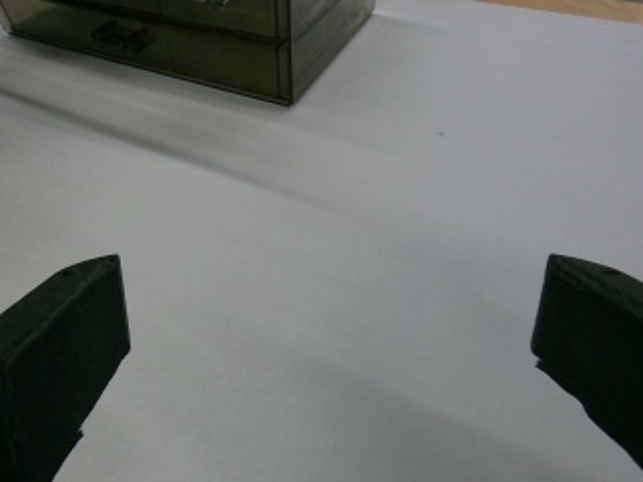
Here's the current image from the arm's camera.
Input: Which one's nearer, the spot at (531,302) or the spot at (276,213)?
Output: spot at (531,302)
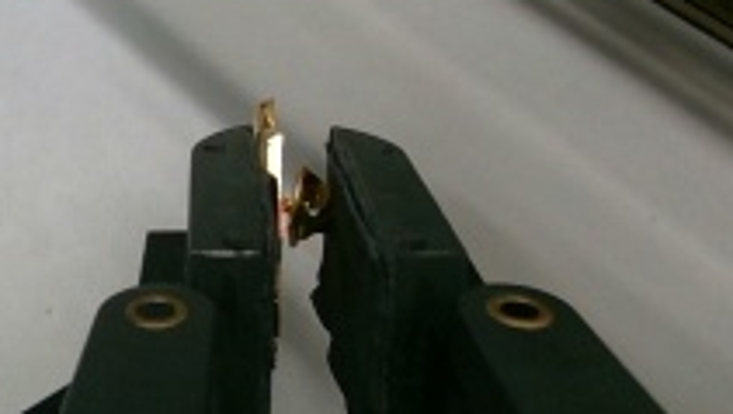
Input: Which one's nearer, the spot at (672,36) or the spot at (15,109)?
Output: spot at (15,109)
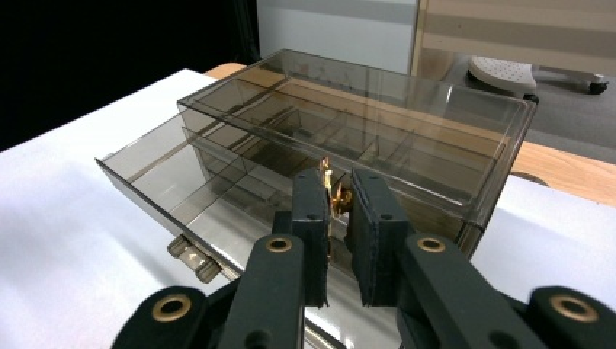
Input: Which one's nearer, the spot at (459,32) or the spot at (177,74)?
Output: spot at (177,74)
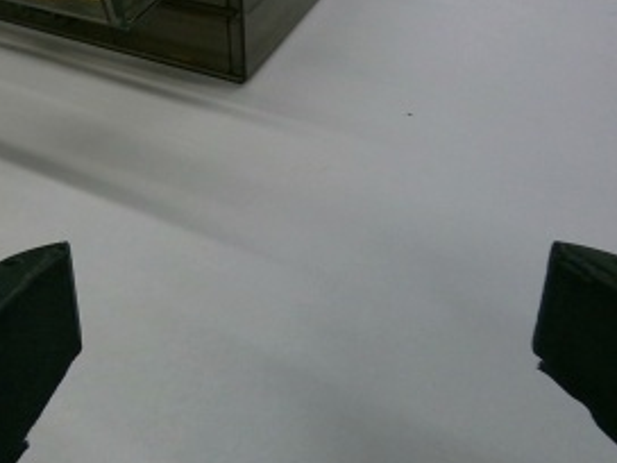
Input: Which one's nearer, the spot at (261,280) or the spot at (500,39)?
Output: spot at (261,280)
